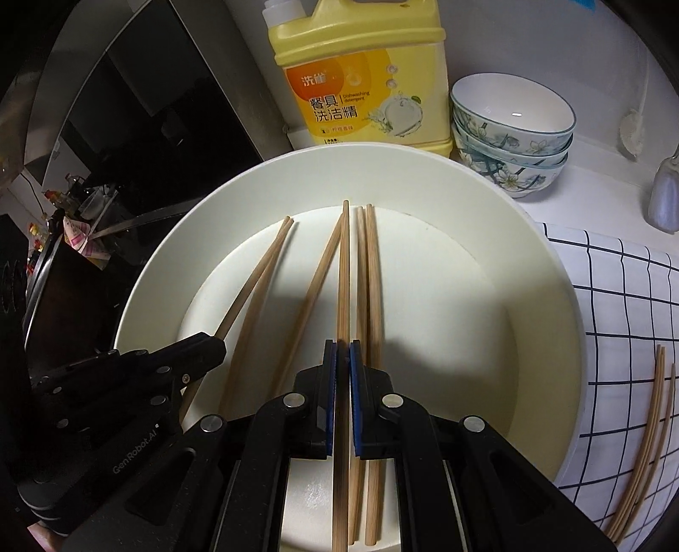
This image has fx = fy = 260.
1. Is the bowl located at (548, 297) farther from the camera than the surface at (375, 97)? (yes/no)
No
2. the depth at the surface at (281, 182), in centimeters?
Depth: 19.8 cm.
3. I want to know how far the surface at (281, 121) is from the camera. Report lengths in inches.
I'd estimate 11.2 in.
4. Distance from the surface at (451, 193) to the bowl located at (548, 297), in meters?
About 0.087 m.
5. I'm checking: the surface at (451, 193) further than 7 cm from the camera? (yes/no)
Yes
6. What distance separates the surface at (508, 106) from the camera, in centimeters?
It's about 16.1 cm away.
